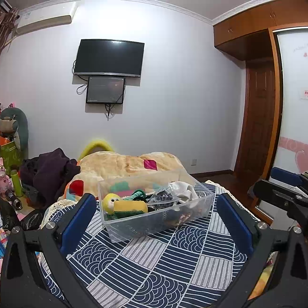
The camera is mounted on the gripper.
| the blue-and-white patterned cloth at (161, 265) z distance from camera | 0.21m |
| camera depth of the yellow-green sponge at (130, 208) | 0.27m |
| Euclidean the yellow-green sponge at (130, 208)–the spot at pixel (151, 89) | 1.56m |
